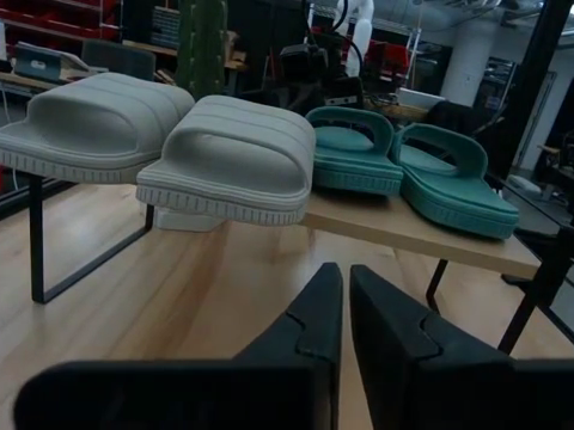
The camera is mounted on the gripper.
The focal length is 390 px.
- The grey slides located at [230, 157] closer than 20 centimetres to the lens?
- no
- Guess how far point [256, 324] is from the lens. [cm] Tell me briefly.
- Looking through the camera, point [256, 324] is about 39.9 centimetres away.
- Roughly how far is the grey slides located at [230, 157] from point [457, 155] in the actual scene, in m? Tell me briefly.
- The 3D distance between the grey slides located at [230, 157] and point [457, 155] comes to 0.274 metres.
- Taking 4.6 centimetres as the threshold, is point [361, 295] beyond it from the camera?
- yes
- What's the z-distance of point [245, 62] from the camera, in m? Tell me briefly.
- In camera coordinates, point [245, 62] has a depth of 4.675 metres.
